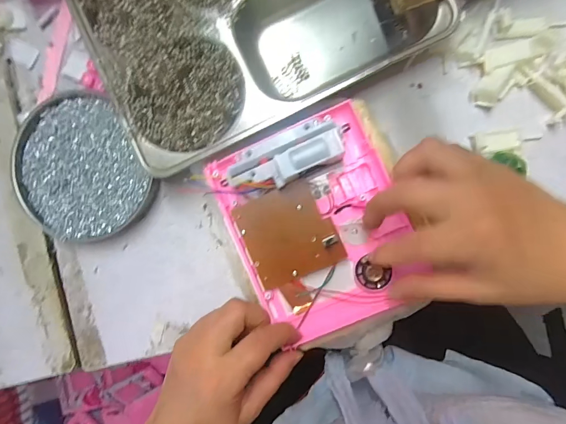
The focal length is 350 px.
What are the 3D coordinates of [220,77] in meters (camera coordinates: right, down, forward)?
(-0.051, -0.111, 0.285)

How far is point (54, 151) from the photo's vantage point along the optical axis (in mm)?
320

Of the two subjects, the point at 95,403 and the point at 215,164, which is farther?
the point at 95,403

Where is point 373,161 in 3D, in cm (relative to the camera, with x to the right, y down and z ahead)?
(7.2, -4.0, 27.6)

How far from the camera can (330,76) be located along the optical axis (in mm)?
312

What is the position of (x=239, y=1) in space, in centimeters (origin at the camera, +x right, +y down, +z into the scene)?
(-3.6, -17.4, 28.7)

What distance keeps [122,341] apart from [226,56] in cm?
28.3

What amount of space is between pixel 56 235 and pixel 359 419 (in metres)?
0.30

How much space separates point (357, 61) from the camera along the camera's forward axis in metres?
0.31

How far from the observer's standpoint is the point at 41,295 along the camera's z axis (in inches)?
13.37

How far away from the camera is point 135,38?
10.82 inches

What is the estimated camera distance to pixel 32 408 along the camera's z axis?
104.2 centimetres

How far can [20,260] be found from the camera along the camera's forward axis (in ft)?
1.11

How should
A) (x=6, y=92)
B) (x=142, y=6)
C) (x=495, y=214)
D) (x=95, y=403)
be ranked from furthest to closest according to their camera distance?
(x=95, y=403), (x=6, y=92), (x=142, y=6), (x=495, y=214)

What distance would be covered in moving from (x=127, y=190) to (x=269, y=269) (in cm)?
15.5

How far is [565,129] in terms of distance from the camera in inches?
11.70

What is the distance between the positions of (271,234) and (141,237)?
0.455 feet

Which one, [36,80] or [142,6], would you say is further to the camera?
[36,80]

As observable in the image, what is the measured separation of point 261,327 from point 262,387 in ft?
0.15

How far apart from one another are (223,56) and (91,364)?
31.6cm

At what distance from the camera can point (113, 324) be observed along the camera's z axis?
1.125 feet

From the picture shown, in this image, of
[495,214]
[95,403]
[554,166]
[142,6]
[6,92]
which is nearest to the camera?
[495,214]
